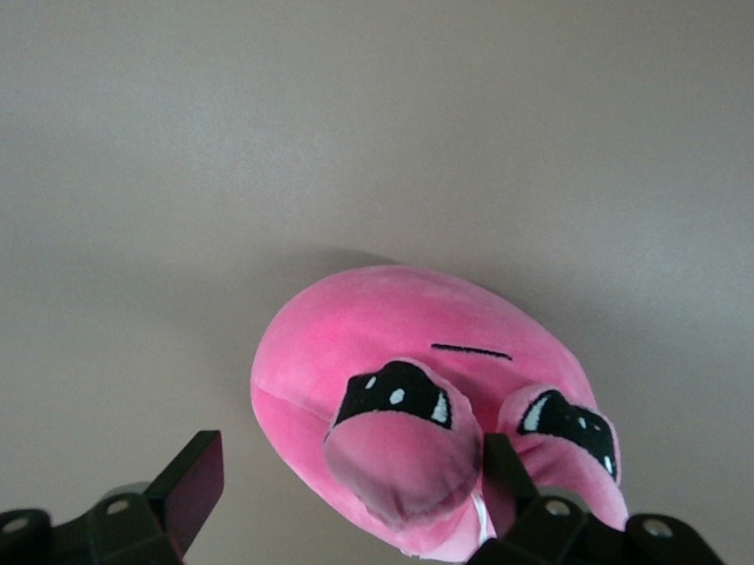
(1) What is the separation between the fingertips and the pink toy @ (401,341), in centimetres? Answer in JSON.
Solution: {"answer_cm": 5.3}
